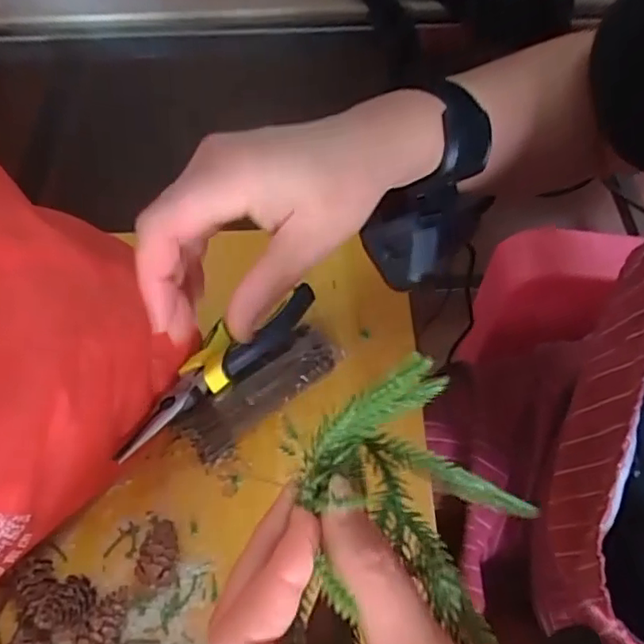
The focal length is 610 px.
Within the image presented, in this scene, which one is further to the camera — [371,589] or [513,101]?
[513,101]

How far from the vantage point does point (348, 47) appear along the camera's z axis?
58.8 centimetres

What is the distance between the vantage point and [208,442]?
1.221 ft

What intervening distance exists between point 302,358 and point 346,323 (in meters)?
0.053

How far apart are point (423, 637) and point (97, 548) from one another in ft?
0.812

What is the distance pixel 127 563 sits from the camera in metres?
0.349

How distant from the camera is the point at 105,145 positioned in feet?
1.771

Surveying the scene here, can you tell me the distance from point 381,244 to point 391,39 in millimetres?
363

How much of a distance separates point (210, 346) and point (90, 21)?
383 millimetres

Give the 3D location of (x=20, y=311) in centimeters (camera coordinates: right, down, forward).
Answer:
(-15.8, -0.6, 32.3)

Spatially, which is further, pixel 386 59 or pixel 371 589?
pixel 386 59

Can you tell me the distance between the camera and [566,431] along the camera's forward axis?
0.911 feet

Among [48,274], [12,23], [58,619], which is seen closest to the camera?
[58,619]

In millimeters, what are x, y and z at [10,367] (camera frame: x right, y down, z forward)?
(-155, 23, 306)

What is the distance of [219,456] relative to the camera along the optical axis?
38.0cm

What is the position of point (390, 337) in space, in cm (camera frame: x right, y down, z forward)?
(4.9, 1.1, 43.6)

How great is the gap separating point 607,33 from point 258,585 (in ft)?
1.077

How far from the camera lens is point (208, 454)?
1.217 ft

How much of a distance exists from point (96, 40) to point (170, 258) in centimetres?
44.4

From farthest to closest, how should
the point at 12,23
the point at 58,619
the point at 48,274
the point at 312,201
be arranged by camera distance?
the point at 12,23 > the point at 48,274 > the point at 58,619 > the point at 312,201

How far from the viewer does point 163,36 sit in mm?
577

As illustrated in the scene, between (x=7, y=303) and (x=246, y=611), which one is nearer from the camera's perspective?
(x=246, y=611)

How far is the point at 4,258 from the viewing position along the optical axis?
0.329 meters
